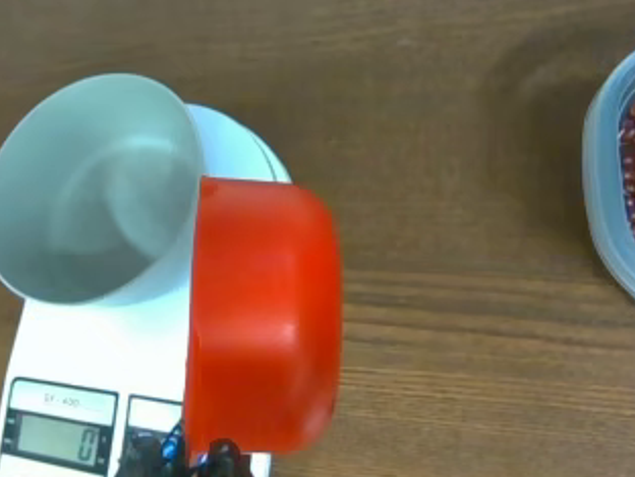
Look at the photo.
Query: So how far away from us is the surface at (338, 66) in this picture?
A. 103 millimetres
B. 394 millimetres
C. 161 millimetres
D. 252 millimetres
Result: B.
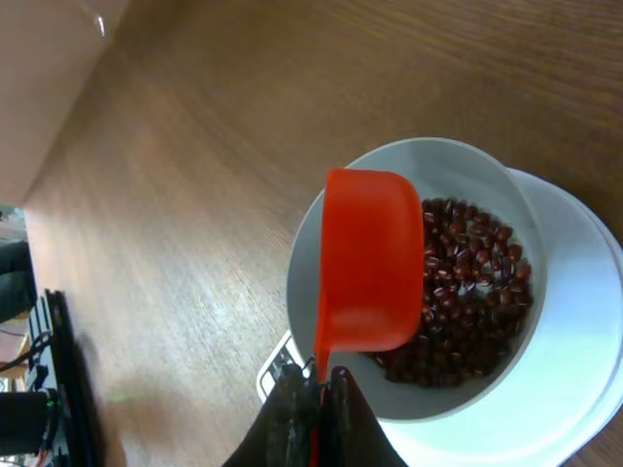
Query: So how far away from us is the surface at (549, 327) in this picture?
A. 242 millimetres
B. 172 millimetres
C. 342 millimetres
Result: B.
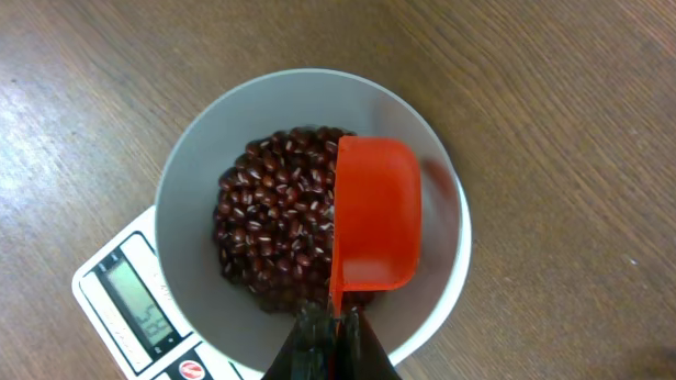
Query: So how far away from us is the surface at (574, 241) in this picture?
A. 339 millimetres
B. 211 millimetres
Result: B.
